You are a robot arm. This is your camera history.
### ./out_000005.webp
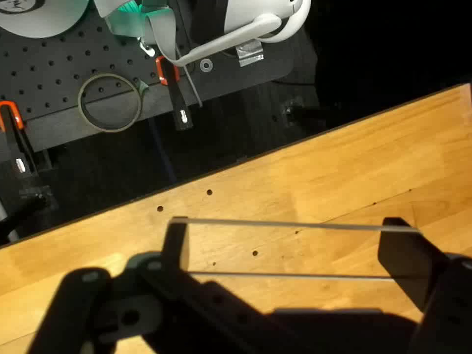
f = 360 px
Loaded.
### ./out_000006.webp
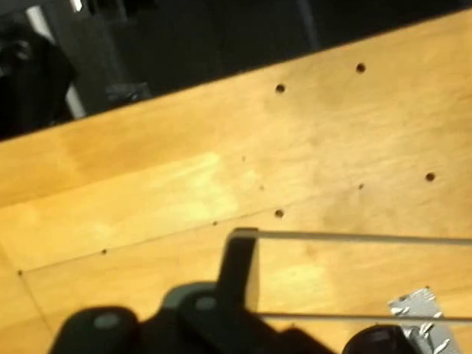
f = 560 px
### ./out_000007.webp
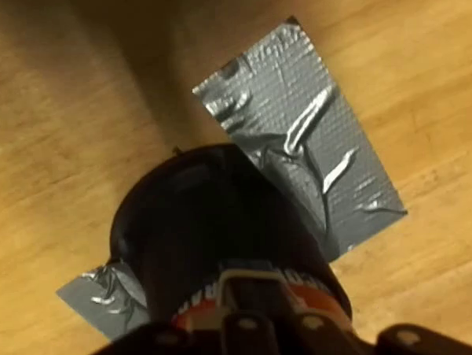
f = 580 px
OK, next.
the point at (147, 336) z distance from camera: 11.6 cm.
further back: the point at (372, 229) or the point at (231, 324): The point at (372, 229).
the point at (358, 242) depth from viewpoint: 30.5 cm.
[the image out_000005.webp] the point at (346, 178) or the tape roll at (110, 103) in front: The tape roll at (110, 103).
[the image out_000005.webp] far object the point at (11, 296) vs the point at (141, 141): The point at (141, 141).
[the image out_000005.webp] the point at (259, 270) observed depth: 60.7 cm.
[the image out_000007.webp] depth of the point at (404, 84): 26.3 cm.
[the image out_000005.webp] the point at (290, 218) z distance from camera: 59.9 cm.
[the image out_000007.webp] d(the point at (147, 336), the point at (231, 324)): 2.0 cm.
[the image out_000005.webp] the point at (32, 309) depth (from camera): 54.7 cm.
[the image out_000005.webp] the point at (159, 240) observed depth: 56.3 cm.
